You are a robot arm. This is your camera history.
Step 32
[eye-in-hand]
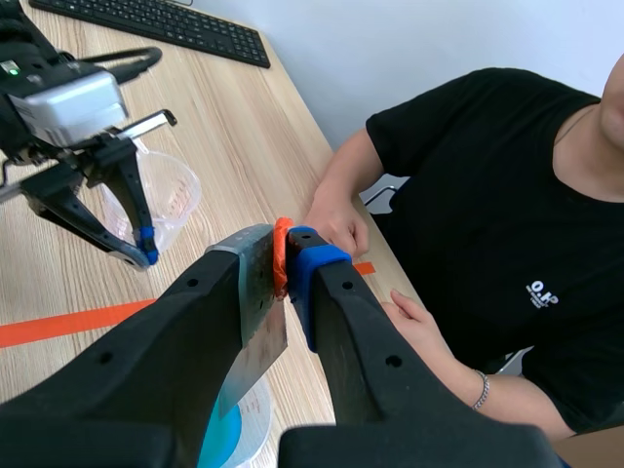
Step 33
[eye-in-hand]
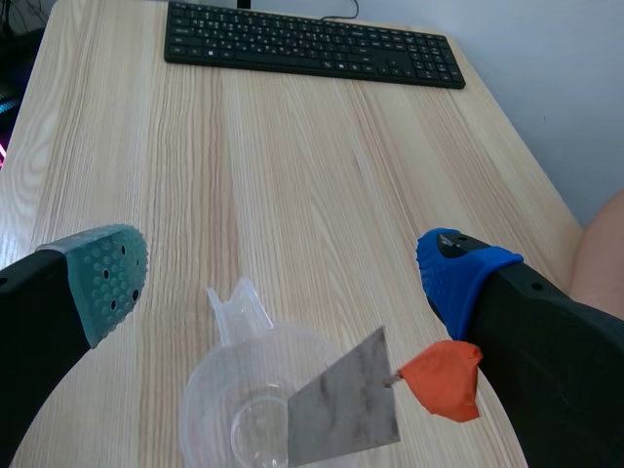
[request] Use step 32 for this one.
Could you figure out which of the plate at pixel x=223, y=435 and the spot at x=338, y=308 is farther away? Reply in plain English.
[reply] I think the plate at pixel x=223, y=435.
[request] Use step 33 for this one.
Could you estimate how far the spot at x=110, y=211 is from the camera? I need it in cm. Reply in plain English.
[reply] The spot at x=110, y=211 sits about 33.3 centimetres away.
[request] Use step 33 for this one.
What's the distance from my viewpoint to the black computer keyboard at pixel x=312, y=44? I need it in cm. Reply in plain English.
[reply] Estimated at 52.3 centimetres.
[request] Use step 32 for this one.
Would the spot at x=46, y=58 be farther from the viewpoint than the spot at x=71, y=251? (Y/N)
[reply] N
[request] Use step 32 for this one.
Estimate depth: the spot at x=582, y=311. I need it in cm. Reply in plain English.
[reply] 49.9 centimetres.
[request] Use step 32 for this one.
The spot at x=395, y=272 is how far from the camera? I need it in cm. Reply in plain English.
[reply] The spot at x=395, y=272 sits about 63.1 centimetres away.
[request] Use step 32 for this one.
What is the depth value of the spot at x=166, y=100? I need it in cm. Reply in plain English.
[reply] Estimated at 59.7 centimetres.
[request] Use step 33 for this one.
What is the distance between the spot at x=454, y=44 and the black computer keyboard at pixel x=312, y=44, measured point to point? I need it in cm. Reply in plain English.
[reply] Around 26.1 centimetres.
